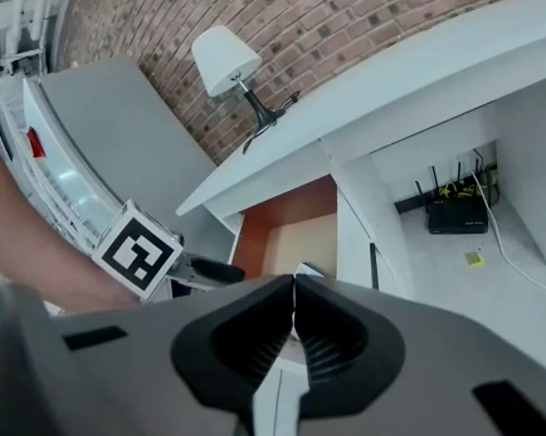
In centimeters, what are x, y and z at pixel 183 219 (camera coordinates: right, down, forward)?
(-38.4, 1.3, 79.8)

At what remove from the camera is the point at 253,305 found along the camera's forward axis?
3.03 inches

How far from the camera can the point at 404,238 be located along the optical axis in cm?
75.4

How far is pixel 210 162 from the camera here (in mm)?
993

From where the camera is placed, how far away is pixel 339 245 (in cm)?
27.6

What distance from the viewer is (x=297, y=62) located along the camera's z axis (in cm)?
57.8

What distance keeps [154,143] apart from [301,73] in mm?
707

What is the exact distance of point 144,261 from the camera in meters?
0.166

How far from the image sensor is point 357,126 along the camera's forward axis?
0.222m

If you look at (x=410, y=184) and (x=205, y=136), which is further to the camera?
(x=205, y=136)

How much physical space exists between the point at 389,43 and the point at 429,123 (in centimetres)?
56.9

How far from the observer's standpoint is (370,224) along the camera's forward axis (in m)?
0.346

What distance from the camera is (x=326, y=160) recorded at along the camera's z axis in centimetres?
27.0

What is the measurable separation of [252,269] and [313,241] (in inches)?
7.03

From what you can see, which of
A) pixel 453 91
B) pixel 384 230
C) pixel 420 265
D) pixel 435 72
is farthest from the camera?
pixel 420 265

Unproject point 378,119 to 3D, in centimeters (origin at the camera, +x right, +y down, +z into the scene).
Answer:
(13.8, -12.7, 20.5)

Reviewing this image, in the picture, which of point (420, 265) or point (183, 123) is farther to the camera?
point (183, 123)

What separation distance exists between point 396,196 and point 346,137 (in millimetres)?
721

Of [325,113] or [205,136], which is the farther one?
[205,136]

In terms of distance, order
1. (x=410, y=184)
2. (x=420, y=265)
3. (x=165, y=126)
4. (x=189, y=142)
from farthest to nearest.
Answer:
1. (x=189, y=142)
2. (x=165, y=126)
3. (x=410, y=184)
4. (x=420, y=265)

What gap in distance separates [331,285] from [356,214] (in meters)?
0.272

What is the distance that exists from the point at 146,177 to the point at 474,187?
4.625 ft

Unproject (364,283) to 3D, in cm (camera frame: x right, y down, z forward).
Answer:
(15.3, 11.8, 30.5)
